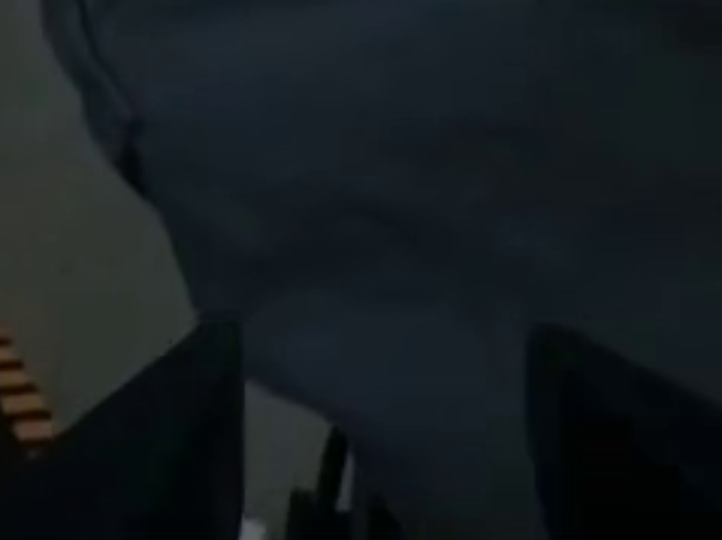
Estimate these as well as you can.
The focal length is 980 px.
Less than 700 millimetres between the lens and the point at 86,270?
no
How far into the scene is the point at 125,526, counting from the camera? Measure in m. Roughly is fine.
0.07 metres
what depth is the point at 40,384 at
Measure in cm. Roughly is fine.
133 centimetres
